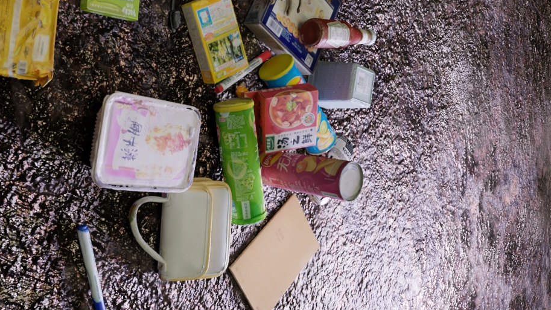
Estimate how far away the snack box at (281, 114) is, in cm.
100.3
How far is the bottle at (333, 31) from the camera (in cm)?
109.9
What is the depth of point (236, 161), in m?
0.934
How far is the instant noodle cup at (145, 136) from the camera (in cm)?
83.1
